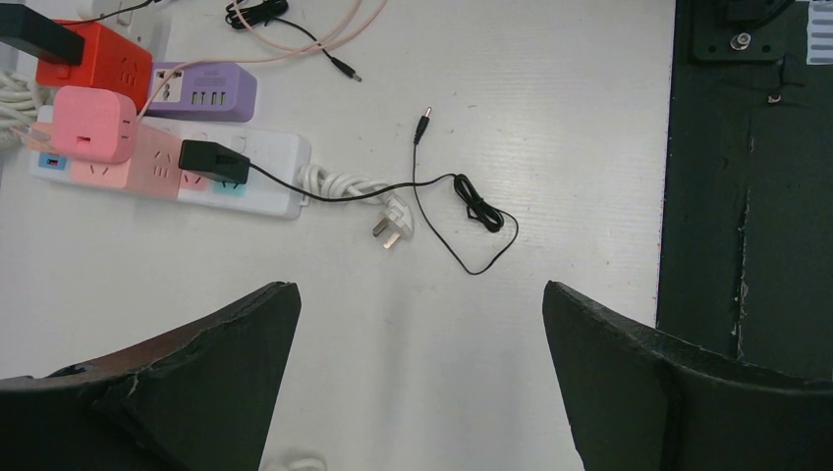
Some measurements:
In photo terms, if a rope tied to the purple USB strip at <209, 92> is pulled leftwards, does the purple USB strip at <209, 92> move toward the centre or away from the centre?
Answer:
Away from the centre
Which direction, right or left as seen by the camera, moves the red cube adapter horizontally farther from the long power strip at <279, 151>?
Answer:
Left
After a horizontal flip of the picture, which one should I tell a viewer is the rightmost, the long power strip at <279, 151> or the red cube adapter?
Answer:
The red cube adapter
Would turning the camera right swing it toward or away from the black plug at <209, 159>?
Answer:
Away from
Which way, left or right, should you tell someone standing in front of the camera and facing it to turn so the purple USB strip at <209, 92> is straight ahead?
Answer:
Right
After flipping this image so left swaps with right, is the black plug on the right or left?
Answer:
Right
